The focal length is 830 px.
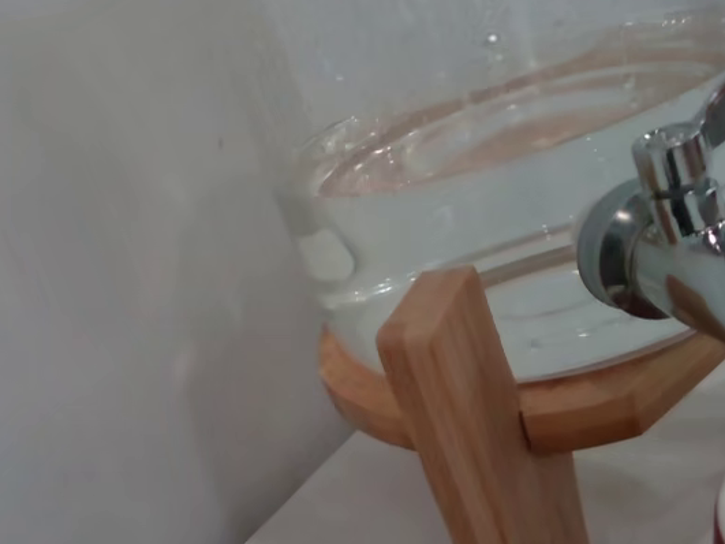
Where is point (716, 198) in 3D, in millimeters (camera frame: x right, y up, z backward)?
(69, 14, -169)

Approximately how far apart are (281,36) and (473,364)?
0.223 m

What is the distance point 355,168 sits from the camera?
0.244 metres

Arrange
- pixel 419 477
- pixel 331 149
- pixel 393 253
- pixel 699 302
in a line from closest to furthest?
pixel 699 302, pixel 393 253, pixel 331 149, pixel 419 477

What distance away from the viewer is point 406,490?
363 mm

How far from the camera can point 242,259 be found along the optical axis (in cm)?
38.2

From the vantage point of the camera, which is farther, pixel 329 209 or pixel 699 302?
pixel 329 209

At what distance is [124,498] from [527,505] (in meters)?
0.193

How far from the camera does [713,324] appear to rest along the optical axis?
16.9 centimetres

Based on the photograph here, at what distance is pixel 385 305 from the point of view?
229 millimetres

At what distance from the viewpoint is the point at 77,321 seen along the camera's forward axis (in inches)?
12.50

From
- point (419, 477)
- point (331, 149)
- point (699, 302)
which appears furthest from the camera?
point (419, 477)

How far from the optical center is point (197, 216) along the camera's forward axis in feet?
1.185

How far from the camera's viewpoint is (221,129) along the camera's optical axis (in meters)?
0.371

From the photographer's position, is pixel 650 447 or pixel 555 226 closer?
pixel 555 226

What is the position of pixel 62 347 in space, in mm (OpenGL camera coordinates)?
(-114, -29, -313)

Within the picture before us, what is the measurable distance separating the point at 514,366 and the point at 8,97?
0.202m

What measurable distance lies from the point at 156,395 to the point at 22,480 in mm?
63

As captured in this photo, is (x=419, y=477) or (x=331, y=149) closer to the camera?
(x=331, y=149)

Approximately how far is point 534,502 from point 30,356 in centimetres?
19.2

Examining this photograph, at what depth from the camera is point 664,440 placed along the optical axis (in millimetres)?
341

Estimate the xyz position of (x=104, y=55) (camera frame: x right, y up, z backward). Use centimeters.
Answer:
(-10.1, 8.5, -32.5)

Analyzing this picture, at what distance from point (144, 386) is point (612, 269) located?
0.215m
